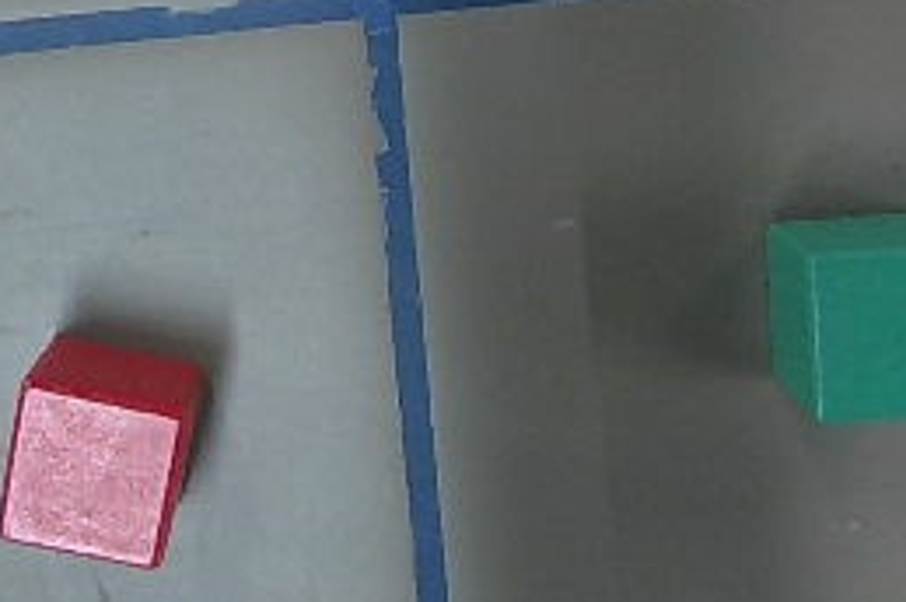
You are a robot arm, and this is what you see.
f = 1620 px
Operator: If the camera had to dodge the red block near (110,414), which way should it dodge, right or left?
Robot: Right.
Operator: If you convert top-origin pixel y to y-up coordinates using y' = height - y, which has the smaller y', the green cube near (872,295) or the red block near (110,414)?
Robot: The red block.
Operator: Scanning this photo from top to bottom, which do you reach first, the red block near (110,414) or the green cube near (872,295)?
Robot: The green cube.
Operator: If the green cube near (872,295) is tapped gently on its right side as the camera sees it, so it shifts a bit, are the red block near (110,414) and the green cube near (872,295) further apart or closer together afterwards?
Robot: Closer together.
